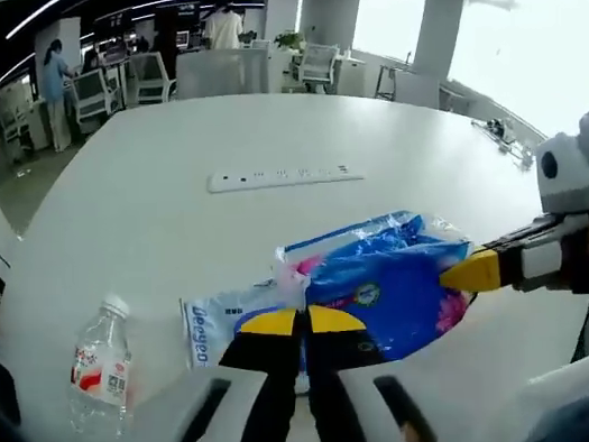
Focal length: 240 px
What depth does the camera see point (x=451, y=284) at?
13.8 cm
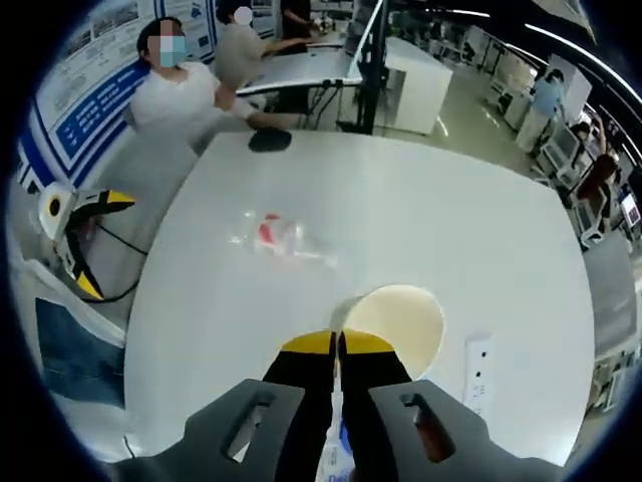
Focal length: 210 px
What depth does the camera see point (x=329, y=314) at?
26.7 cm
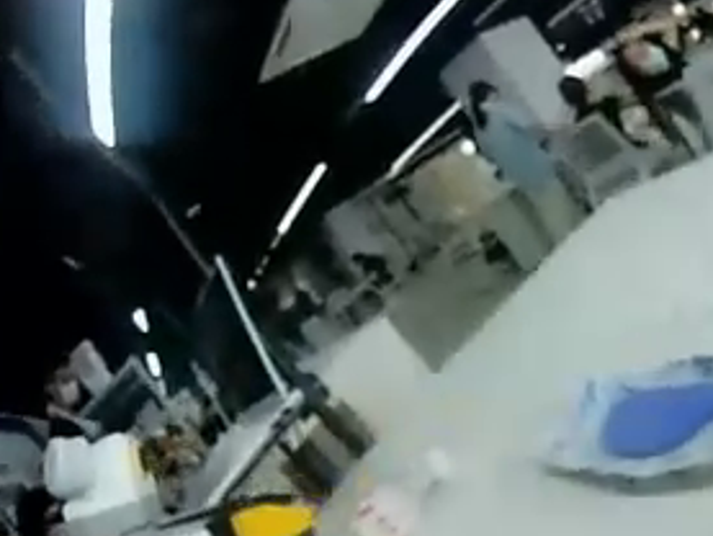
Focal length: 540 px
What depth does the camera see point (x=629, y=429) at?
35.5 cm
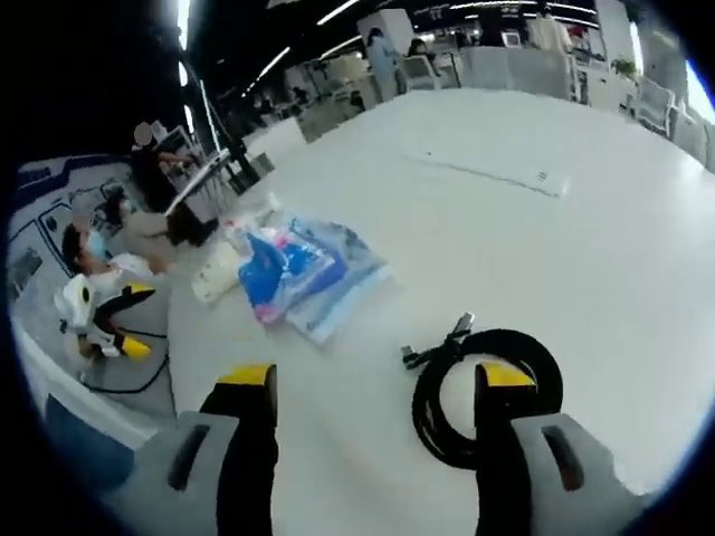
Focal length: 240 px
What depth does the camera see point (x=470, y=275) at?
20.5 cm
